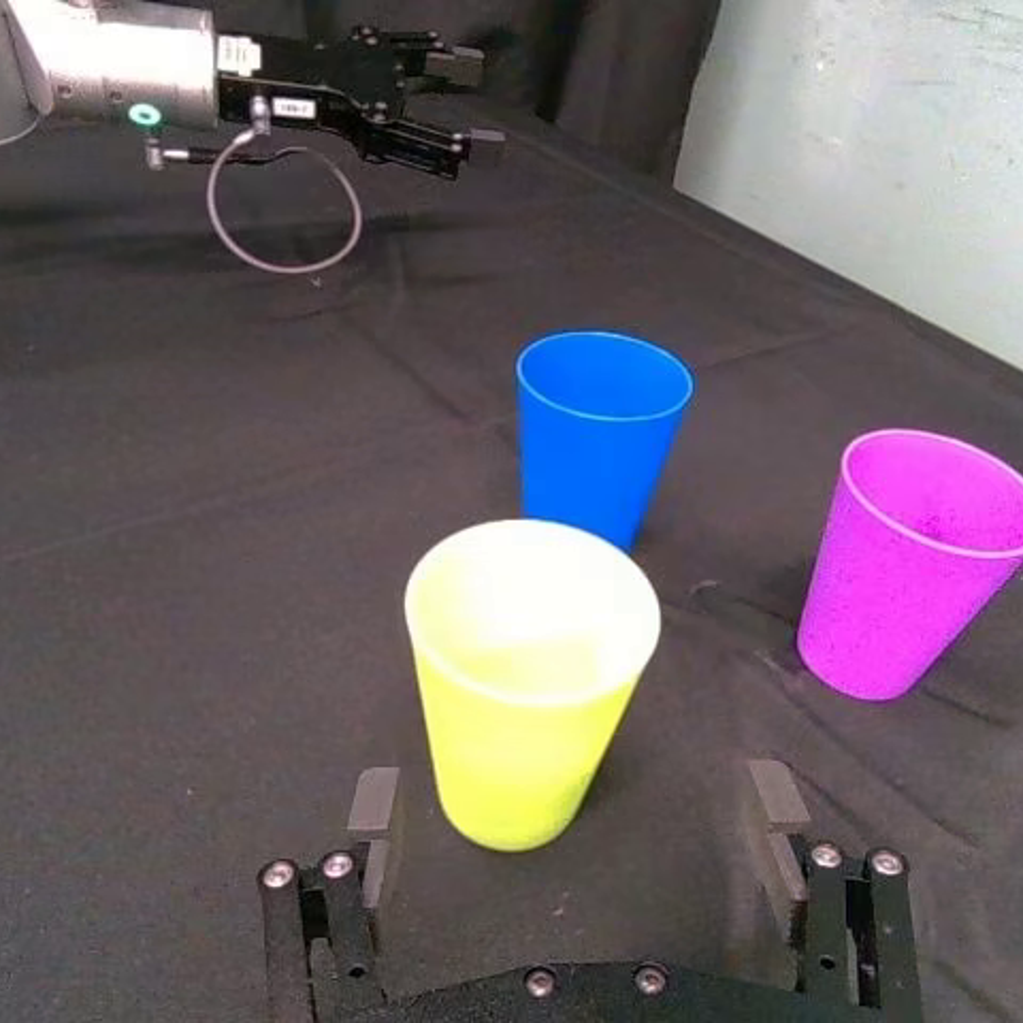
What's the purple cup at (898, 576)'s width? Round it.
=> 2 inches.
What is the maximum extent of the purple cup at (898, 576)? Round it.
=> 4 inches.
